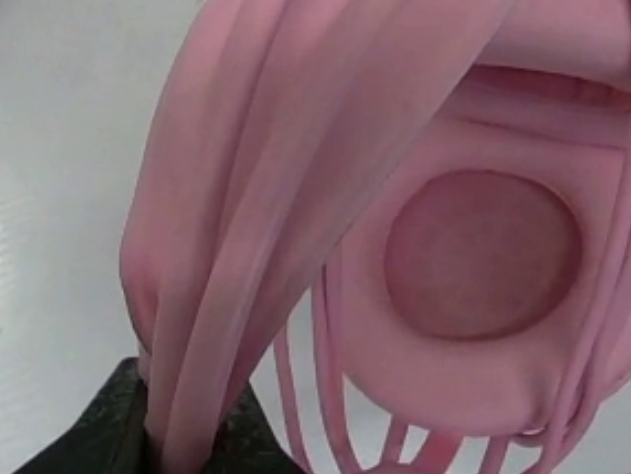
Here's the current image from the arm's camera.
Question: Quick one: depth of the point at <102, 327>?
Answer: roughly 38.3 cm

Question: please estimate depth for the point at <384, 20>
Answer: roughly 11.8 cm

Question: I wonder if the point at <415, 252> is further away from the camera than the point at <433, 5>. (Y/N)
Answer: Y

Question: Do you think the point at <479, 1> or the point at <453, 351> is closer to the camera?
Answer: the point at <479, 1>

Question: the depth at the point at <548, 45>?
Answer: roughly 15.7 cm

